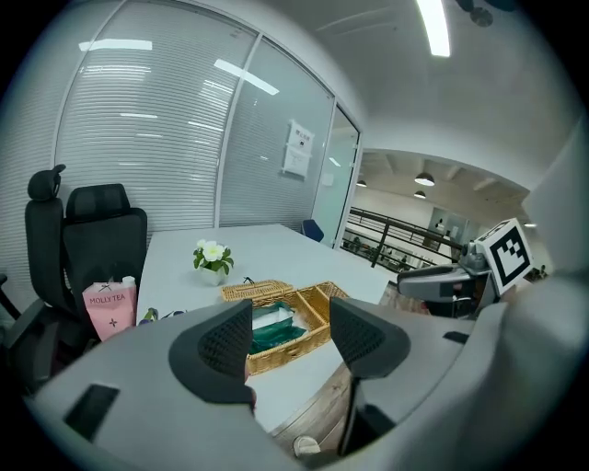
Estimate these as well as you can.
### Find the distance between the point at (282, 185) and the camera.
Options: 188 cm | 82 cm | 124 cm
124 cm

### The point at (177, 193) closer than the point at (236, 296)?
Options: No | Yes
No

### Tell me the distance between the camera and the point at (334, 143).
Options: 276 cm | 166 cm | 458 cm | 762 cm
166 cm

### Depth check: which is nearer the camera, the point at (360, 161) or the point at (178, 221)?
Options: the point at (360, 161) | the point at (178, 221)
the point at (178, 221)

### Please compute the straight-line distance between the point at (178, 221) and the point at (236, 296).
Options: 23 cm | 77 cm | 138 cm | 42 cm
77 cm

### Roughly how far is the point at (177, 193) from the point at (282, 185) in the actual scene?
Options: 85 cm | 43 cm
85 cm

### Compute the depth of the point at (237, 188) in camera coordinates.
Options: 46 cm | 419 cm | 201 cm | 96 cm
96 cm

